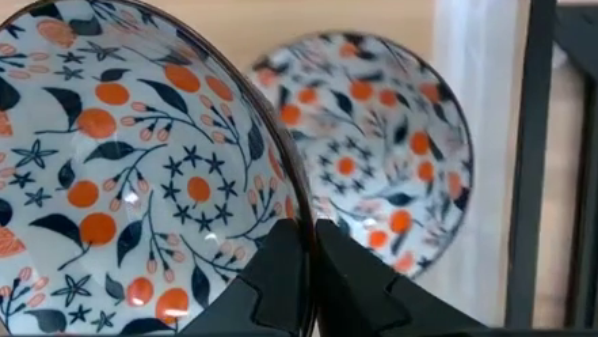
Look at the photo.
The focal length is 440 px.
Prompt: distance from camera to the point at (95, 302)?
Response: Close to 14.6 centimeters.

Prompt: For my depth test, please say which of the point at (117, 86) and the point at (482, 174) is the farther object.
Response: That would be the point at (482, 174).

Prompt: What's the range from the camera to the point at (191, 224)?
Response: I'd say 14.8 centimeters.

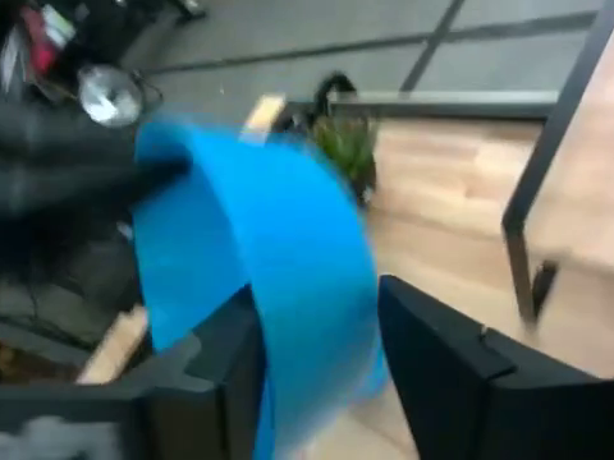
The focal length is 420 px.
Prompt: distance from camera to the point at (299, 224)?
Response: Close to 9.8 centimeters.

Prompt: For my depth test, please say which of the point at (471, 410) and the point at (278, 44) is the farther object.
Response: That would be the point at (278, 44).

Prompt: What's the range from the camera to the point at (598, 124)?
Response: I'd say 23.6 centimeters.

